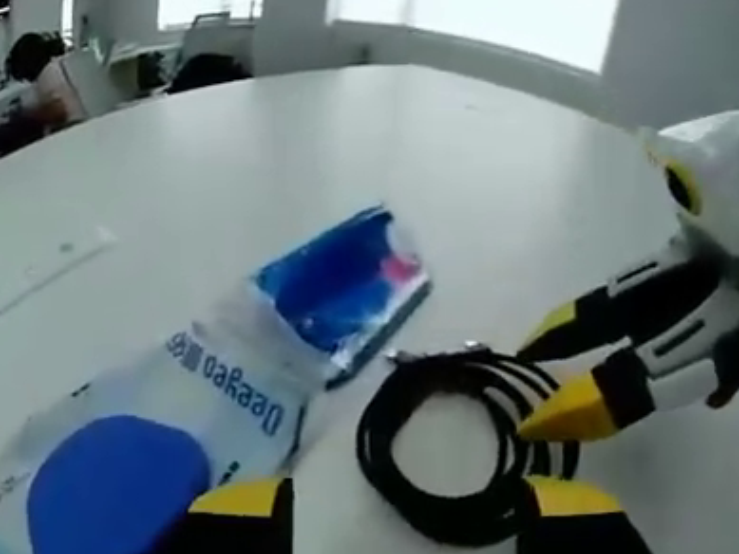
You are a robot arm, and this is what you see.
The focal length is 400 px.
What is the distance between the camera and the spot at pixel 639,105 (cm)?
Somewhere near 146.0 cm.
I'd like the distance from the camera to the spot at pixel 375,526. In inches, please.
I'd say 6.3 in.
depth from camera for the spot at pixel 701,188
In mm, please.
About 109 mm from the camera.
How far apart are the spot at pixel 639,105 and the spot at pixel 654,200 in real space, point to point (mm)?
1400 mm
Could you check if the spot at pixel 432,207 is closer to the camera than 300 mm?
No.
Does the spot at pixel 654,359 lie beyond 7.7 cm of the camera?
Yes.
